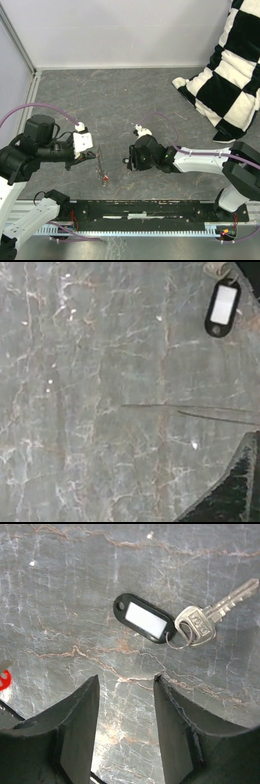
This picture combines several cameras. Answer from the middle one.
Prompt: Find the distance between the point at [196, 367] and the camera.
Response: Approx. 426 mm.

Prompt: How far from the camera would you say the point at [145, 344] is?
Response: Approx. 444 mm.

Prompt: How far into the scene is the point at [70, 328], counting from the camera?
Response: Approx. 468 mm.

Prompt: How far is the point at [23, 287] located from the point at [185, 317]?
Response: Approx. 144 mm.

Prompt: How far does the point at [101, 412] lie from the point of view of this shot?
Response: Approx. 451 mm.

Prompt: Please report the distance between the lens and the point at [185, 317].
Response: Approx. 434 mm.

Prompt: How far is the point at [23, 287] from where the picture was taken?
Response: Approx. 489 mm.

